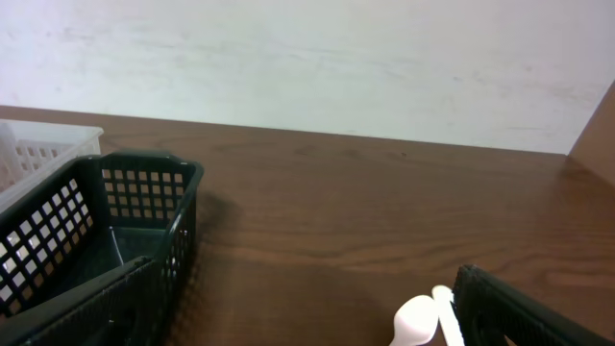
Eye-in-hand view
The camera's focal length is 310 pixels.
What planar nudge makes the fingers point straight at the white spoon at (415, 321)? 0.096m right / 0.160m down
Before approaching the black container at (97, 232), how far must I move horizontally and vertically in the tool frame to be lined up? 0.219m left / 0.122m down
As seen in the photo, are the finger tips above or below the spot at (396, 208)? Below
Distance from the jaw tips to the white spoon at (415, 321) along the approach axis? Around 0.121m
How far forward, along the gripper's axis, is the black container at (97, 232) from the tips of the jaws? Around 0.196m
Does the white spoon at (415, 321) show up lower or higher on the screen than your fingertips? Lower
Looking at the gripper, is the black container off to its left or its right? Left
